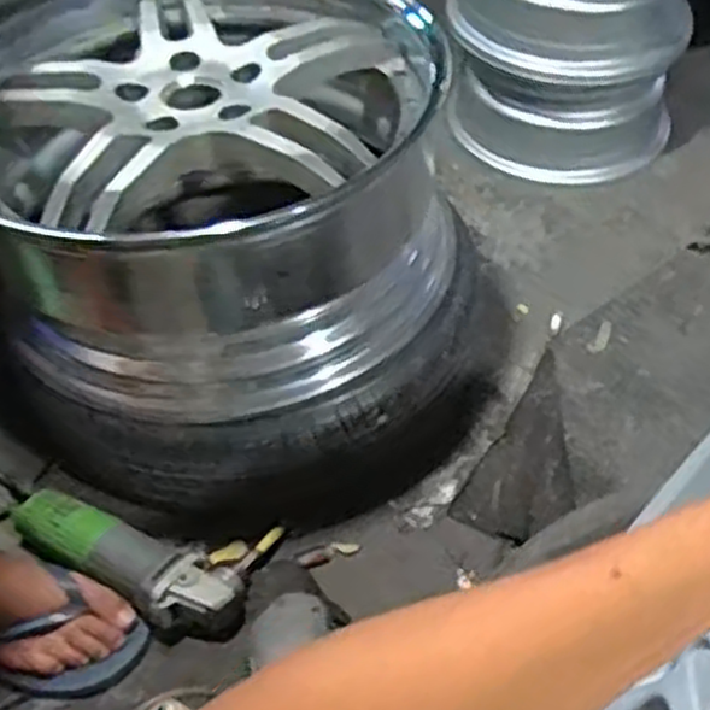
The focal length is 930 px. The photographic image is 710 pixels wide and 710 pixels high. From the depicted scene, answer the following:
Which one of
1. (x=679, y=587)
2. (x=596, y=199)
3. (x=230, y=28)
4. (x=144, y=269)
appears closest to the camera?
(x=679, y=587)

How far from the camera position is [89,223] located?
82.8cm

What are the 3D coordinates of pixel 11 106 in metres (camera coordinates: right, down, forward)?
(-0.321, -0.236, 0.979)

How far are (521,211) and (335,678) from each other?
1.127 meters

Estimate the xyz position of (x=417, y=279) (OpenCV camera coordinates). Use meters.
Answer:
(0.069, -0.078, 0.981)

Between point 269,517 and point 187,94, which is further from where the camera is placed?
point 269,517

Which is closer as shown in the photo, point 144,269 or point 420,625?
point 420,625

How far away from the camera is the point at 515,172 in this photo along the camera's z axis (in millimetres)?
1399

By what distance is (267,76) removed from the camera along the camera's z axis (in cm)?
98.4

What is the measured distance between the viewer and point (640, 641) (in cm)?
31.0

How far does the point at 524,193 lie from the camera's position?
1.381 m

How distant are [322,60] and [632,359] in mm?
512

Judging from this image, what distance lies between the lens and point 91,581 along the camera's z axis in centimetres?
96.7

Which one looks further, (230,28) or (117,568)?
(230,28)

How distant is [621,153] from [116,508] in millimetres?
851

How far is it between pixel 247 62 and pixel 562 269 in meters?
0.515

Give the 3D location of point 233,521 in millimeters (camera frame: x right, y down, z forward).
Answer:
(-133, 191, 1091)

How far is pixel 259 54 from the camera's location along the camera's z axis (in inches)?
38.94

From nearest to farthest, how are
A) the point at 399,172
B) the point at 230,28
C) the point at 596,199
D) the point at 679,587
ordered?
the point at 679,587 < the point at 399,172 < the point at 230,28 < the point at 596,199

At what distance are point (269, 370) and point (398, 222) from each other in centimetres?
19.7

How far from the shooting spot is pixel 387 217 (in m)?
0.940

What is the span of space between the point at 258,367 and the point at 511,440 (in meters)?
0.324

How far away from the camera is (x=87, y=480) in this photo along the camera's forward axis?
3.579ft
